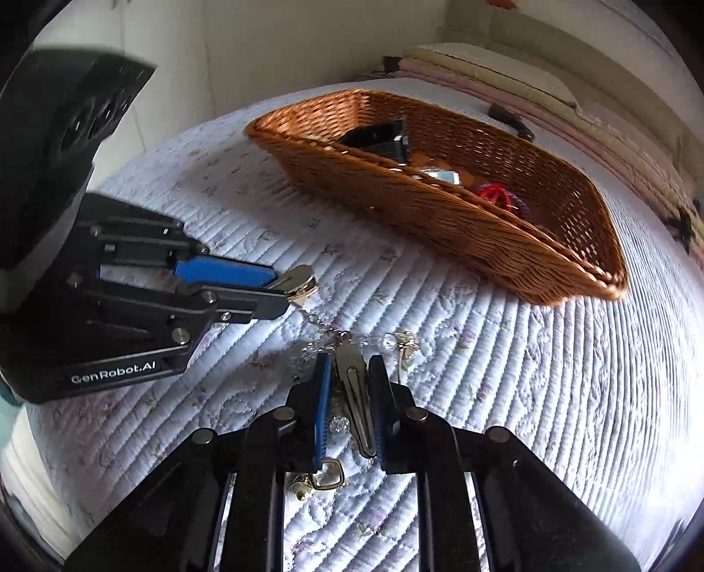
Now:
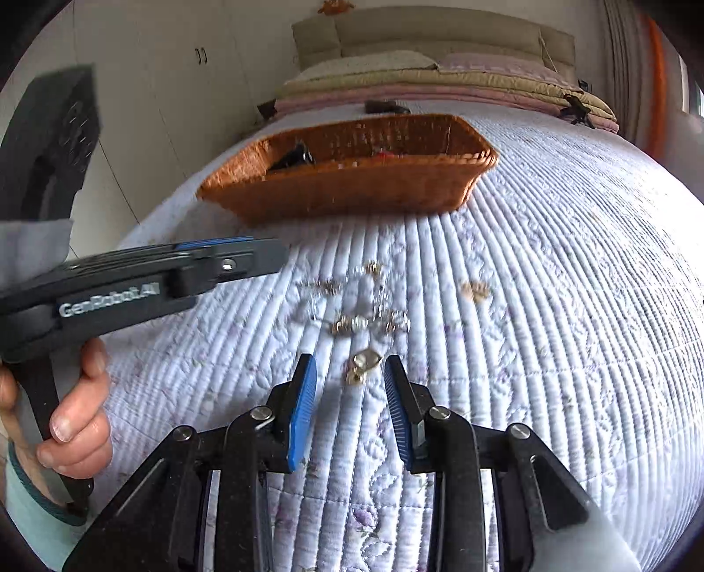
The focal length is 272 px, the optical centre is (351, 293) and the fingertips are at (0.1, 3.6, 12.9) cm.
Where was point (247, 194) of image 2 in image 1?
[305, 160]
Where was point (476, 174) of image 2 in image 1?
[589, 293]
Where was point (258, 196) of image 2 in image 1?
[315, 165]
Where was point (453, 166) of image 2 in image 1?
[569, 272]
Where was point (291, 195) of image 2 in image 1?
[357, 187]
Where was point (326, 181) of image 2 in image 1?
[406, 196]
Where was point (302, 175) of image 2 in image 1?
[381, 174]
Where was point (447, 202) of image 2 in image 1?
[536, 296]
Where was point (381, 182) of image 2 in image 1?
[473, 234]
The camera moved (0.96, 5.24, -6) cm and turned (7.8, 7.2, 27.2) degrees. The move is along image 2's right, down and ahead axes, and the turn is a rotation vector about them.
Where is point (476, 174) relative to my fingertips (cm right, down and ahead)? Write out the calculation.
Same point in image 1: (589, 293)
Lens distortion: large, but it has little effect on this depth
With the camera's turn undone = (589, 293) rotated by (-7.8, -7.2, -27.2) degrees = (517, 237)
Parallax in y = 237 - 174 = 63 px
Pixels from centre = 237 - 293 = -56 px
Depth = (focal length * move down - pixels from centre * move ahead) / parallax = (272 * 5.24 - (-56) * (-6)) / 63 = (1425.28 - 336) / 63 = 1089.28 / 63 = 17.3 cm
Right of the camera: about 9.3 cm
Down from the camera: about -8.9 cm
Offset = (right, down, depth) - fingertips = (9.3, -8.9, 17.3) - (0.1, 3.6, 12.9) = (9.2, -12.5, 4.4) cm
Between the fingers? no
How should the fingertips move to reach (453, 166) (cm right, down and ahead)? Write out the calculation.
Same point in image 1: (569, 272)
Lens distortion: large, but it has little effect on this depth
With the camera's turn undone = (569, 272) rotated by (-7.8, -7.2, -27.2) degrees = (493, 228)
Parallax in y = 228 - 166 = 62 px
Pixels from centre = 228 - 293 = -65 px
Depth = (focal length * move down - pixels from centre * move ahead) / parallax = (272 * 5.24 - (-65) * (-6)) / 62 = (1425.28 - 390) / 62 = 1035.28 / 62 = 16.7 cm
Right of the camera: about 7.2 cm
Down from the camera: about -8.9 cm
Offset = (right, down, depth) - fingertips = (7.2, -8.9, 16.7) - (0.1, 3.6, 12.9) = (7.1, -12.5, 3.8) cm
Between the fingers? no
